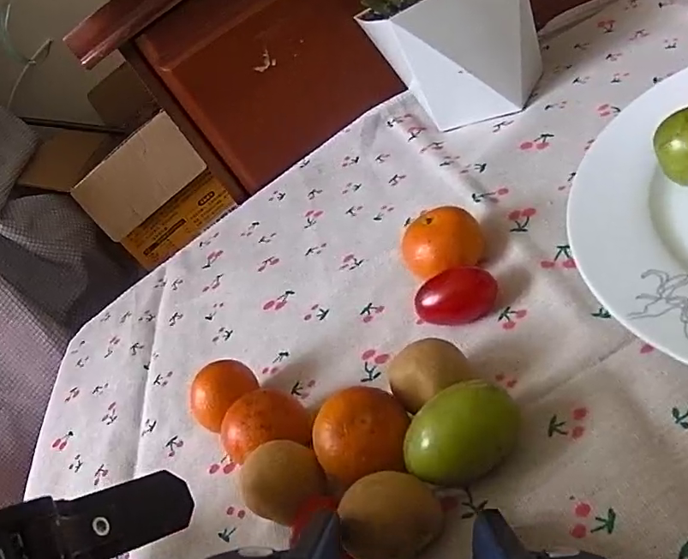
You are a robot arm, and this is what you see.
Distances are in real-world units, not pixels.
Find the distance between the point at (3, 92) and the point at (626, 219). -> 33 in
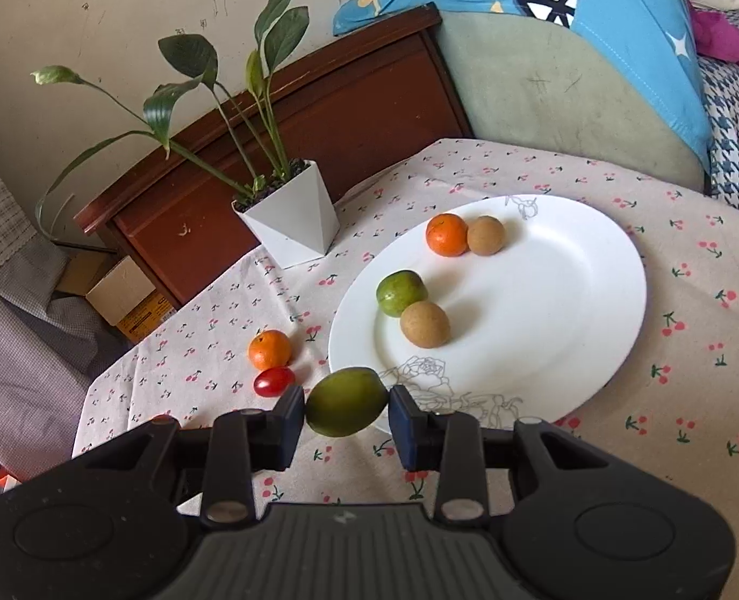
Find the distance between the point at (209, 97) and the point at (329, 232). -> 21 in
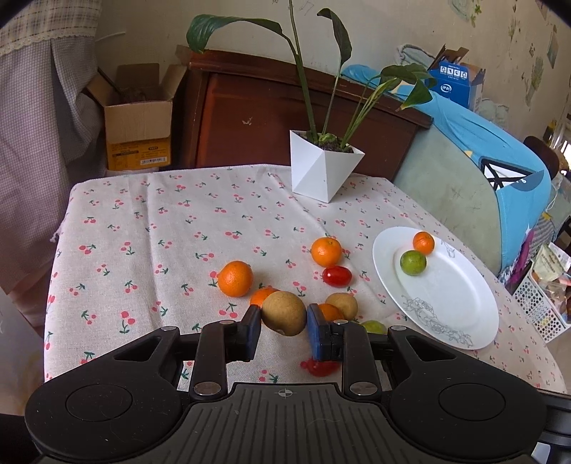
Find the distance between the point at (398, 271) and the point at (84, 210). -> 15 in
